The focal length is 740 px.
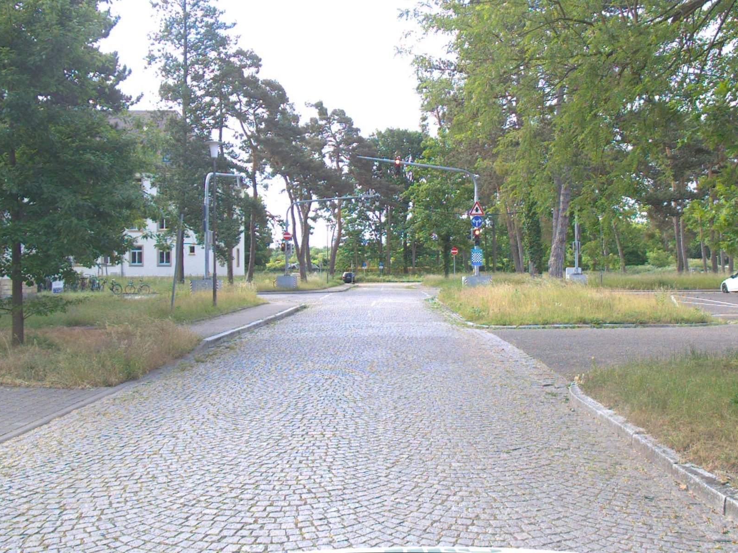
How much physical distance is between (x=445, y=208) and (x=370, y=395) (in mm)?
61367

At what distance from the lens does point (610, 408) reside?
8024mm

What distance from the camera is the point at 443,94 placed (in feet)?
36.3

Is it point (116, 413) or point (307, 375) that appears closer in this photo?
point (116, 413)

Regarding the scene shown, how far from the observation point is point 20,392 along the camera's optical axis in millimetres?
10384

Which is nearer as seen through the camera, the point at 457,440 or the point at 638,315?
the point at 457,440

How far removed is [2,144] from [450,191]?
184 ft

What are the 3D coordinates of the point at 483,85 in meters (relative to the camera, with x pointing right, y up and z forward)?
(1.41, 2.23, 9.08)

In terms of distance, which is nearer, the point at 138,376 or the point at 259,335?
the point at 138,376

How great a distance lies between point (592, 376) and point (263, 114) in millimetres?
55158

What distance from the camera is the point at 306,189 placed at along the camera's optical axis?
2328 inches

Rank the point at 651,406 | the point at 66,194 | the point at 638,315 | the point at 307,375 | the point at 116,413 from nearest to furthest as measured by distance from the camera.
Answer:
the point at 651,406, the point at 116,413, the point at 307,375, the point at 66,194, the point at 638,315

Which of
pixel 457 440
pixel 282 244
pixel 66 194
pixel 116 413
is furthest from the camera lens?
pixel 282 244

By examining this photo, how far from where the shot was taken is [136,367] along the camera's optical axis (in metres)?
11.7

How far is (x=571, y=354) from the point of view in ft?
43.2

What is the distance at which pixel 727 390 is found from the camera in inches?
292

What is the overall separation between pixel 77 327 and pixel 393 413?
996 cm

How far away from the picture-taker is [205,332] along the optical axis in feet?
58.5

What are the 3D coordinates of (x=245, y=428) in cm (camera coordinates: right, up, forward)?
(-119, -140, 725)

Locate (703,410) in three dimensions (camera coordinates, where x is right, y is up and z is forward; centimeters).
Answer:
(305, -117, 667)

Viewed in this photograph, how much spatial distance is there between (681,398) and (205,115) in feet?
165

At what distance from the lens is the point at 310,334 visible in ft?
57.9

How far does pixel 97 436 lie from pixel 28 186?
254 inches
